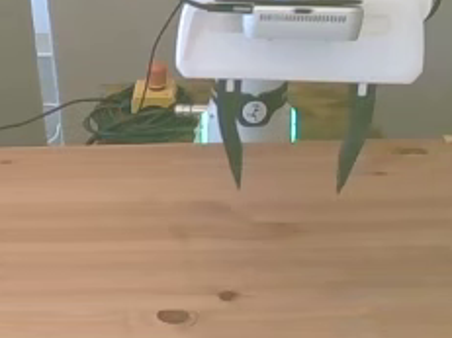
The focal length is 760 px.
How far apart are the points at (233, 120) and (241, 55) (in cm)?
5.8
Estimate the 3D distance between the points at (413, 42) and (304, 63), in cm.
8.6
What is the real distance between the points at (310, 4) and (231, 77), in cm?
8.9
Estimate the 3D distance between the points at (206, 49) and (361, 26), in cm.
12.4
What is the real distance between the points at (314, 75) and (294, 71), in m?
0.016
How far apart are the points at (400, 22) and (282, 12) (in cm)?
9.1
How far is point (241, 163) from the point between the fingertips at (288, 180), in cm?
4.7
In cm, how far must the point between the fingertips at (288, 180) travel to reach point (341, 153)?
5.3
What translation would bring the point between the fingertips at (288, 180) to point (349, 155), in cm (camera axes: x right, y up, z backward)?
4.6, 2.1, 2.8
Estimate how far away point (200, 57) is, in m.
0.636
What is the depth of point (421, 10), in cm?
59.5
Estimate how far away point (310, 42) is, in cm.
61.7
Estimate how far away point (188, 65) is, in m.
0.640
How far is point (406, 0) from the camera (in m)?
0.594
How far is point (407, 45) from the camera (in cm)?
60.5
